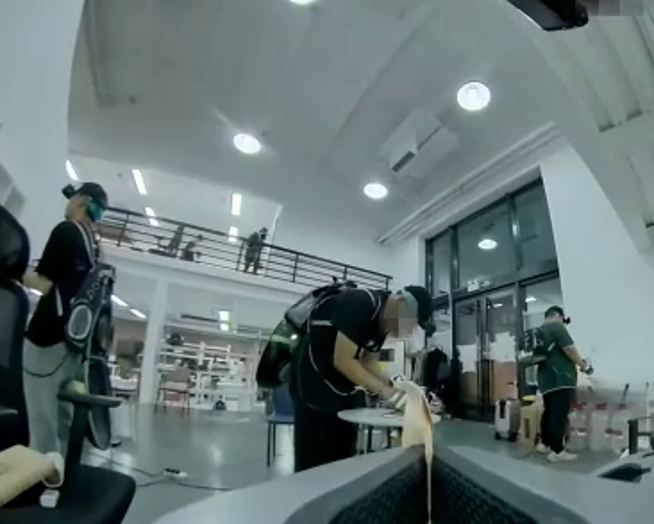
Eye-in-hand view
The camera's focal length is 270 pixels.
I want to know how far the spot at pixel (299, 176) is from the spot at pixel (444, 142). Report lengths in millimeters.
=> 3483
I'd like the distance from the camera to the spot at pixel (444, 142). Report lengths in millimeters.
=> 4661
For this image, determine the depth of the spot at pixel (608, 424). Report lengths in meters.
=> 1.610
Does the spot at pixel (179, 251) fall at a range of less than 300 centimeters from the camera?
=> No
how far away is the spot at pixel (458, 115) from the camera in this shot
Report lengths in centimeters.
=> 433.6
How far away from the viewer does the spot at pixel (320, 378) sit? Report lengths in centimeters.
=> 132.0
